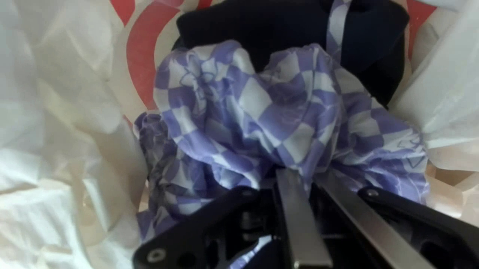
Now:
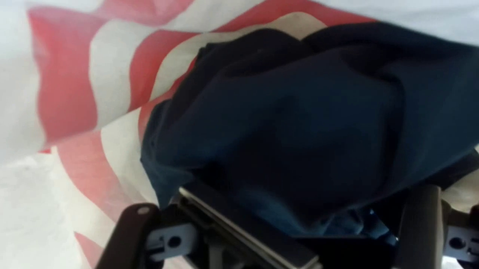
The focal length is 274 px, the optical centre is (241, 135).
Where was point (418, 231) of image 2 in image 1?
on the gripper
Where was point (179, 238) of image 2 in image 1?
on the gripper
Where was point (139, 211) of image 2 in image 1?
on the gripper
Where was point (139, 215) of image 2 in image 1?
on the gripper
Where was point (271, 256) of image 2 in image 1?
on the gripper
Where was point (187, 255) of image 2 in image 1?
on the gripper
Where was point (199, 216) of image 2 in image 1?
on the gripper
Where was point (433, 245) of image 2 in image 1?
on the gripper
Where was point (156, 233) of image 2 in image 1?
on the gripper
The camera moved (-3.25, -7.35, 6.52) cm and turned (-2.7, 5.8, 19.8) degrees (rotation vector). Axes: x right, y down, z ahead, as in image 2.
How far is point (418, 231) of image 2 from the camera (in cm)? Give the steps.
Same point in image 1: it moves with the camera, so can't triangulate
Depth ≈ 9.0 cm
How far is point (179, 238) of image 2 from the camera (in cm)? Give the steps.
Same point in image 1: it moves with the camera, so can't triangulate
Depth ≈ 11.0 cm
